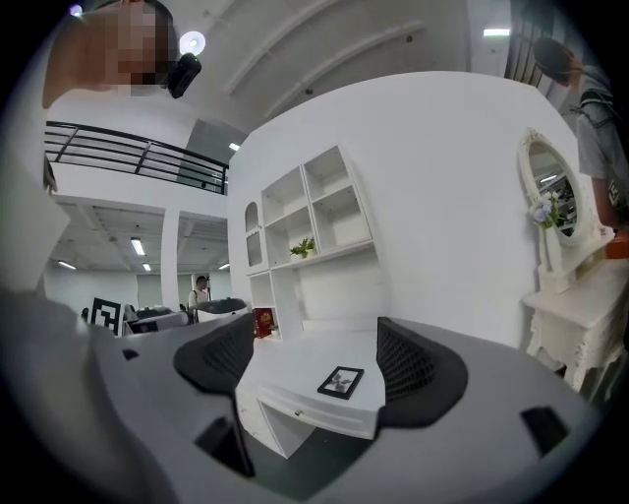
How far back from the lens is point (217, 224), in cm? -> That's 247.7 cm.
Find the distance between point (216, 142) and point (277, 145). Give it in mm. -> Around 3221 mm, point to point.
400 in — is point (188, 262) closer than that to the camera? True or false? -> true
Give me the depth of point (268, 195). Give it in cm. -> The depth is 116.9 cm.
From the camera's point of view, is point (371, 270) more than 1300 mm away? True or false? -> false
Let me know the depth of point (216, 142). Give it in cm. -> I'd say 313.1 cm.
